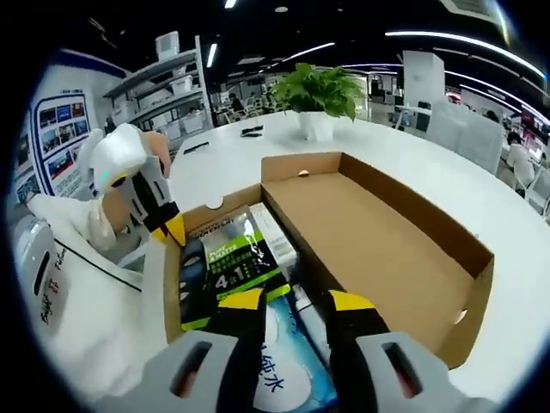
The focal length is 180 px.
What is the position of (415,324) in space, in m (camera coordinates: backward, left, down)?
(-0.092, -0.096, 0.087)

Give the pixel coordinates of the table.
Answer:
(481, 198)

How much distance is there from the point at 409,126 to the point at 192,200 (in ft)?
14.40

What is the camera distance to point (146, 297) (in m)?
0.21

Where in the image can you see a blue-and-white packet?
(284, 361)

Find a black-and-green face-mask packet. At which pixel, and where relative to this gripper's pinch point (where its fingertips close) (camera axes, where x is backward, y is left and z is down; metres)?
(232, 258), offset (-0.065, 0.076, 0.000)

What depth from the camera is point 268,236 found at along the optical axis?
0.22 metres

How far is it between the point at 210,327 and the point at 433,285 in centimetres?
18.6

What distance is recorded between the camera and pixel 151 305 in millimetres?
204

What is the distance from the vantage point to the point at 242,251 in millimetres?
200

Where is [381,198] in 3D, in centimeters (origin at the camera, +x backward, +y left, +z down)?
(-25.0, -14.0, -1.7)

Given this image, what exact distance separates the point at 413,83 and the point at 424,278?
5.39 m

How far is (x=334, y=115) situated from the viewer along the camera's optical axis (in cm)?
58.3

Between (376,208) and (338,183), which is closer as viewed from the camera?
(376,208)

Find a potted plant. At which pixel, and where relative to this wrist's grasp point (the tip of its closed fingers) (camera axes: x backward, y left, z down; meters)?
[320, 95], offset (-0.429, -0.099, -0.470)

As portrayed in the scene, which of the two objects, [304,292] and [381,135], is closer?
[304,292]

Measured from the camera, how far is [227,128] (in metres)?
1.25

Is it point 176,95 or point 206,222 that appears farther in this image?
point 176,95

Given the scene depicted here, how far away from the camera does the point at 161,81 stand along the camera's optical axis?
5.827ft

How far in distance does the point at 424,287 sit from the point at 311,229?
130 millimetres

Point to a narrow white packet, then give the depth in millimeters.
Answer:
(273,232), 219 millimeters

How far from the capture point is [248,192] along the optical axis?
0.27 meters
